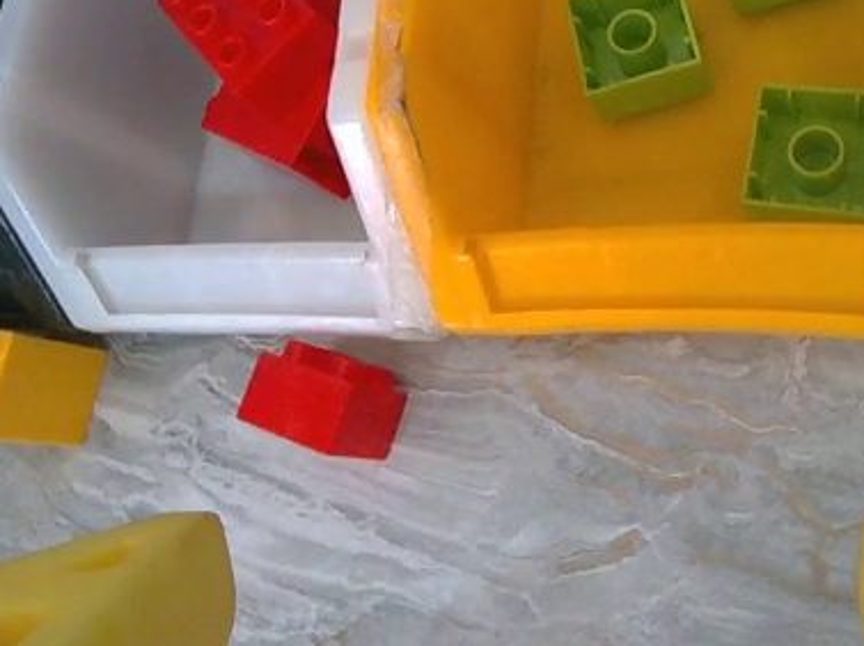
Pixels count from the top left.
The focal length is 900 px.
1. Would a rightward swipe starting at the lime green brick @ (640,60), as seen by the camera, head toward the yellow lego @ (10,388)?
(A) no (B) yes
A
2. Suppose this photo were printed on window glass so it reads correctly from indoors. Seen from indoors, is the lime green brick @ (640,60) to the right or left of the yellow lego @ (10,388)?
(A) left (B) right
B
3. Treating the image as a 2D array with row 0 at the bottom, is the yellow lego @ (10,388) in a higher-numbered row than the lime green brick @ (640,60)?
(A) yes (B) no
B
